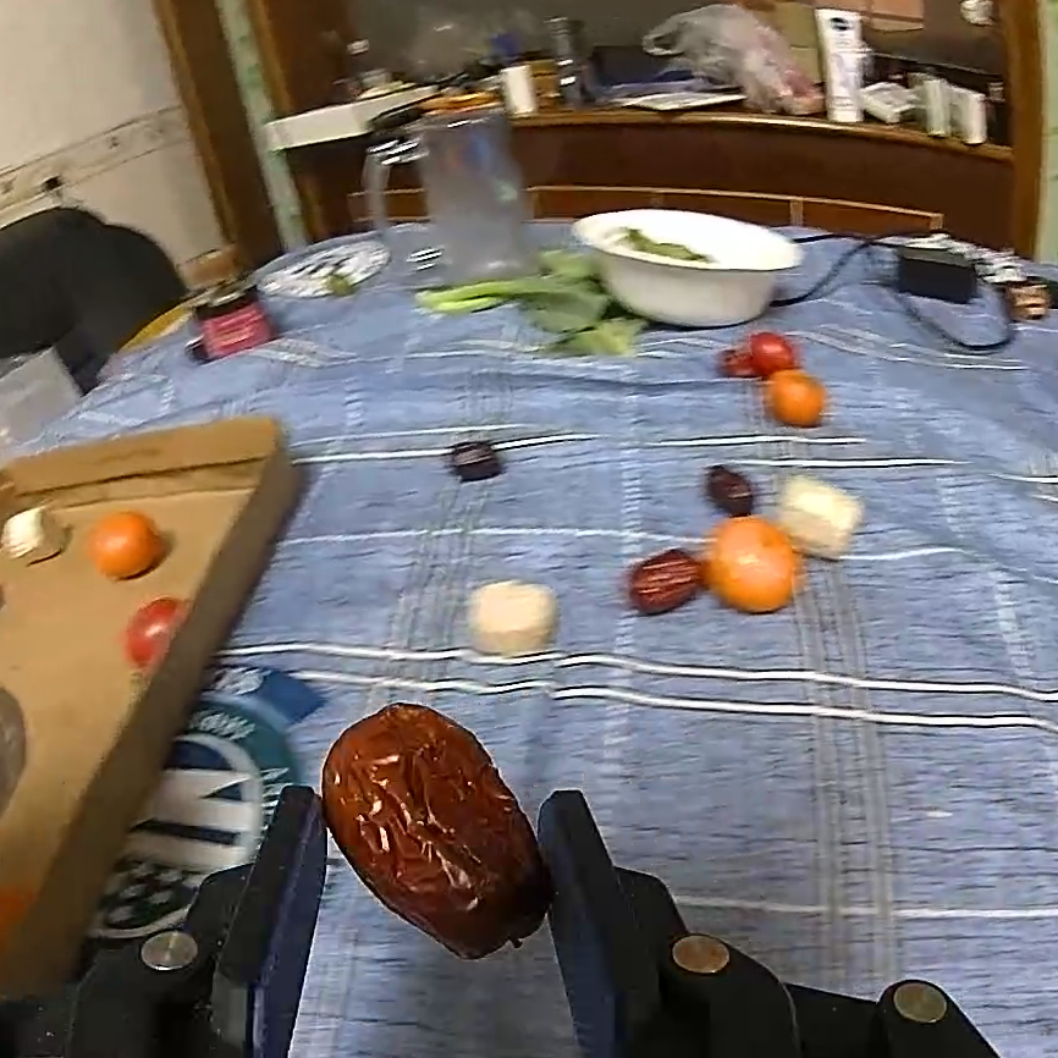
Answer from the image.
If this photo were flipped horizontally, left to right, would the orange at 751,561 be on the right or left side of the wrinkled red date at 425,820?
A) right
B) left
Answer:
B) left
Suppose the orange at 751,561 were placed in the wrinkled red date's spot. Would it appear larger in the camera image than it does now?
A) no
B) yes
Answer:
B) yes
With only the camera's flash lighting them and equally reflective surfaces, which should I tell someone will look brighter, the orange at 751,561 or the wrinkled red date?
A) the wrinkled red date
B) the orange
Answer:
A) the wrinkled red date
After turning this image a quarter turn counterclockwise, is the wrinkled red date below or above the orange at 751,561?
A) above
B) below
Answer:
B) below
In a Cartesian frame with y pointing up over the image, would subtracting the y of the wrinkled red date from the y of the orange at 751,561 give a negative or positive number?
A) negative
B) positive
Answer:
B) positive
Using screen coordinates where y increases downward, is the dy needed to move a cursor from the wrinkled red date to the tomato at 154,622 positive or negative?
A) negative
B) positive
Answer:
A) negative
